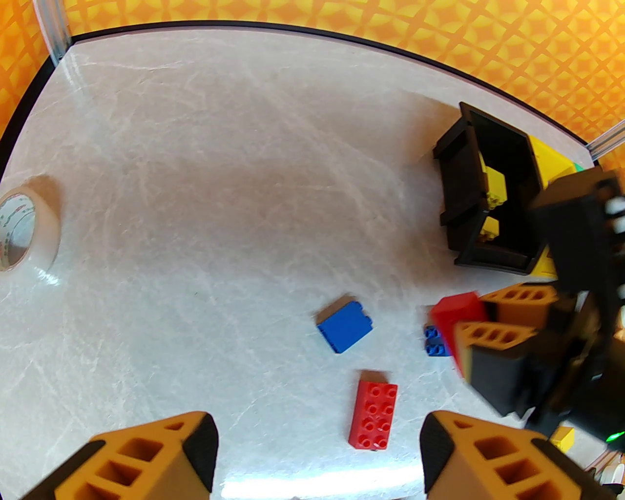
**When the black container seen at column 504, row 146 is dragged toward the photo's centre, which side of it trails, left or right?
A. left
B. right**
B

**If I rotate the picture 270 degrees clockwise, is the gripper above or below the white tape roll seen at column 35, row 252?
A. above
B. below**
A

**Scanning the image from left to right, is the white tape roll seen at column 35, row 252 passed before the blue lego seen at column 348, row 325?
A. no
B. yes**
B

